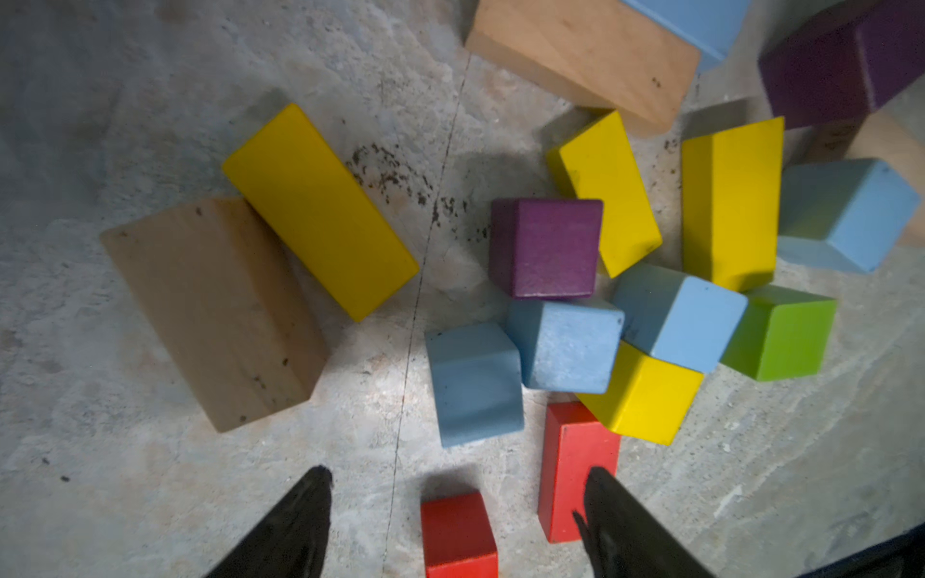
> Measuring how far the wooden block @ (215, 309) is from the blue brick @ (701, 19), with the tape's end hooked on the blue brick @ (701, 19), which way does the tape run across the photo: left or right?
Left
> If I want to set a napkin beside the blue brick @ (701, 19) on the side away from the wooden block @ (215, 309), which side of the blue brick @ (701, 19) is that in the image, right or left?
Right
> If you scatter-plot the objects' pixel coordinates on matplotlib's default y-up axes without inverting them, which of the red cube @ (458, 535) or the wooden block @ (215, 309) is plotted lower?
The wooden block
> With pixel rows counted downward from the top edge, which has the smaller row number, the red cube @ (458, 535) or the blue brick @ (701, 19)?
The blue brick
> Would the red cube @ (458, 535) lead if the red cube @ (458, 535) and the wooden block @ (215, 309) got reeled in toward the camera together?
No
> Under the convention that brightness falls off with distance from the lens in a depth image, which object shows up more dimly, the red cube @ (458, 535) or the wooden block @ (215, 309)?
The red cube
